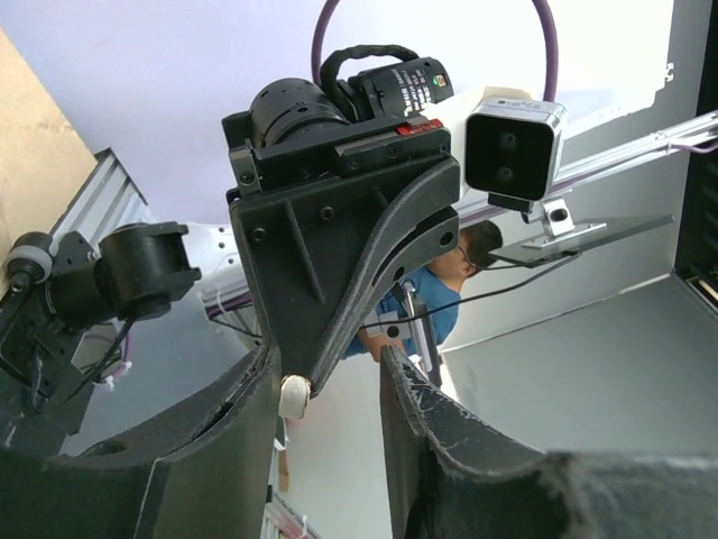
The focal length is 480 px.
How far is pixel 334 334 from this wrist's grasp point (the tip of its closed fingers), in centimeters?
2.1

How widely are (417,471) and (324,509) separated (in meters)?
3.027

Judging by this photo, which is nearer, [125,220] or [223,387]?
[223,387]

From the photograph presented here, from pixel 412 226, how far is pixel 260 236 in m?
0.065

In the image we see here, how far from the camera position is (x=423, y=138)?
20.8 cm

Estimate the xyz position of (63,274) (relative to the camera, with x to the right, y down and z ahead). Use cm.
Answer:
(-29.7, 0.5, 47.7)

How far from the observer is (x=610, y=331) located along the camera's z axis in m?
3.247

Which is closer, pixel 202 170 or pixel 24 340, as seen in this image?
pixel 24 340

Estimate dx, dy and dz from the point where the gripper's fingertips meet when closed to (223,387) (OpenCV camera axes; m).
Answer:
(-0.019, -0.001, -0.046)

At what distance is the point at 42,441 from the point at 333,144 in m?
0.390

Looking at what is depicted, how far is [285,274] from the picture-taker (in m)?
0.188

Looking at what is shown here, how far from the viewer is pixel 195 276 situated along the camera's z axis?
46.6 centimetres

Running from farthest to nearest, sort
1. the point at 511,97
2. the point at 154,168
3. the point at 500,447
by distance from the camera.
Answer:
the point at 154,168 > the point at 511,97 > the point at 500,447

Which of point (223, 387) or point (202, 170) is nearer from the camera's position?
point (223, 387)

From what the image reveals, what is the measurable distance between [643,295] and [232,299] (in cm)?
333.6

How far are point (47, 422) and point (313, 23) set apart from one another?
1.829 feet

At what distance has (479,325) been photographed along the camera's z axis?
3460mm

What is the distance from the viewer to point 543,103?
0.227 m

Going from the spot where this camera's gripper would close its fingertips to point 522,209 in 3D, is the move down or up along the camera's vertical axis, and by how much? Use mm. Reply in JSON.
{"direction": "up", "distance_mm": 58}

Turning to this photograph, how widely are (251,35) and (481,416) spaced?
9.712ft

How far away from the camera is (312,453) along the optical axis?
3048 millimetres

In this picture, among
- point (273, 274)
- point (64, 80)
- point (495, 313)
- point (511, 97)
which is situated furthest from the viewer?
point (495, 313)

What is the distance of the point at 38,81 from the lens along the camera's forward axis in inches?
23.55

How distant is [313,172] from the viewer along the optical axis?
21.5cm

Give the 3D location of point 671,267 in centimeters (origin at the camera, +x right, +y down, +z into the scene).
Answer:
(217.0, -1.1, 334.6)

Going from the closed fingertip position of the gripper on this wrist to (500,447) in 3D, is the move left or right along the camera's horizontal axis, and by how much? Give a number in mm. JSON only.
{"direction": "right", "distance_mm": 30}

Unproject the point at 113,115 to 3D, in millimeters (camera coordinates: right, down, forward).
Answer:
(-342, -215, 665)
